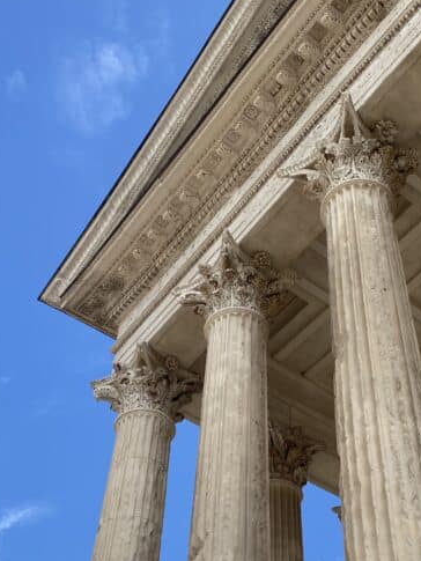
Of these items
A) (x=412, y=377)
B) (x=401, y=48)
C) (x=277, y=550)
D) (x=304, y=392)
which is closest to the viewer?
(x=412, y=377)

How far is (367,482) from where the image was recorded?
7.73 metres

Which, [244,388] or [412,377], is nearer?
[412,377]

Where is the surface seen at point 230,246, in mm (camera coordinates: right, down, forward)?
(277, -441, 12564)

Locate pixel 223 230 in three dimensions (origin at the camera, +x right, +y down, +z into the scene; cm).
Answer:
(19, -67, 1292)

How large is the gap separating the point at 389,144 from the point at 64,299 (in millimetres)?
6665

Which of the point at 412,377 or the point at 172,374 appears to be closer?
the point at 412,377

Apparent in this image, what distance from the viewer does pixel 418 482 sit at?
759 centimetres

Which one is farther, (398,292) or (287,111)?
(287,111)

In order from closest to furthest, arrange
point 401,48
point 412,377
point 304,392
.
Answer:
point 412,377 < point 401,48 < point 304,392

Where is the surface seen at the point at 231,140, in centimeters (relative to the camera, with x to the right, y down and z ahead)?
(32, -197, 1347)

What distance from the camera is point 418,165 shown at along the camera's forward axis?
12.1 metres

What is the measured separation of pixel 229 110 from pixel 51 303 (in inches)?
188

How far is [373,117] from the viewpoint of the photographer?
1134cm

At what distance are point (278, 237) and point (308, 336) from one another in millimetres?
2808

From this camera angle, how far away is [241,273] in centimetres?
1244

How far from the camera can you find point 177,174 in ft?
45.9

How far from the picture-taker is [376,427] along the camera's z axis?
8042 millimetres

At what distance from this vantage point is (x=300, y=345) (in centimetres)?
1501

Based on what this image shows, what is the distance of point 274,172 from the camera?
12481 mm

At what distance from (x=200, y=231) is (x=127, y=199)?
2.18m

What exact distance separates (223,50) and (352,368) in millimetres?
7361

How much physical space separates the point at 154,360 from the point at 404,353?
5.81 m
